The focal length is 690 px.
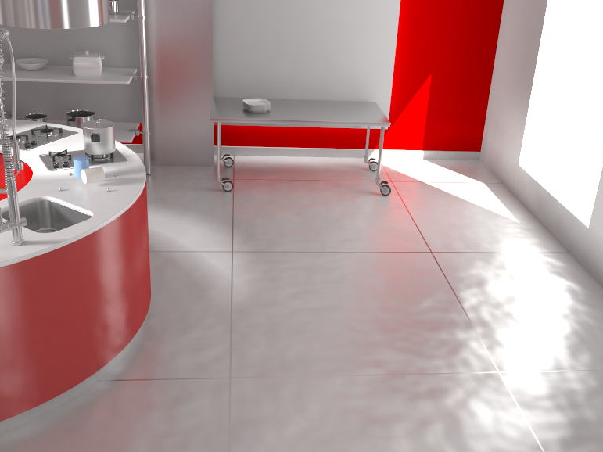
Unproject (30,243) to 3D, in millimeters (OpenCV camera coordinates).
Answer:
(-1206, 78, 3143)

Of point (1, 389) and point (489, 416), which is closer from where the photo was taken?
point (1, 389)

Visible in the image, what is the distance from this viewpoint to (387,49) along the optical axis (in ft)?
21.3

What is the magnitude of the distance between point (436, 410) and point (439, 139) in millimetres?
4159

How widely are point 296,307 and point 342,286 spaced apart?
430 mm

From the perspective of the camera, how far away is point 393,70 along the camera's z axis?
6.57 m

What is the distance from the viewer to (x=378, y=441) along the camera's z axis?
11.0 feet

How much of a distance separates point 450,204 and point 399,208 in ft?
1.66

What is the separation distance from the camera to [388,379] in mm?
3790

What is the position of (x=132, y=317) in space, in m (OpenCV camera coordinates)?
(-0.92, 0.50, 3.84)

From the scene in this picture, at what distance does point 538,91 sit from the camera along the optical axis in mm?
6045

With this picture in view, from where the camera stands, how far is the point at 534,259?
5222 millimetres

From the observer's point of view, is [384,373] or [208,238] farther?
[208,238]

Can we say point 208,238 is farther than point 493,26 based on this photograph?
No

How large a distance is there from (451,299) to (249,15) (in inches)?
128

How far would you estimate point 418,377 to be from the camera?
12.5 feet

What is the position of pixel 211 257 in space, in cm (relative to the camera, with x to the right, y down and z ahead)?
(-64, 23, 501)

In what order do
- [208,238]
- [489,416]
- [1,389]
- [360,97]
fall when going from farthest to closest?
[360,97], [208,238], [489,416], [1,389]

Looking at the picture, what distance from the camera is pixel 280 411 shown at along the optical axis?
3.52 meters

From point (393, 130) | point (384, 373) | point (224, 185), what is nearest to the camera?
point (384, 373)

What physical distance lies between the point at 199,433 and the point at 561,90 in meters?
4.47

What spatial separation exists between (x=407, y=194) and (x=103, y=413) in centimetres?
367

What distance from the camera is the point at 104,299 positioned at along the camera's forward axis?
352cm
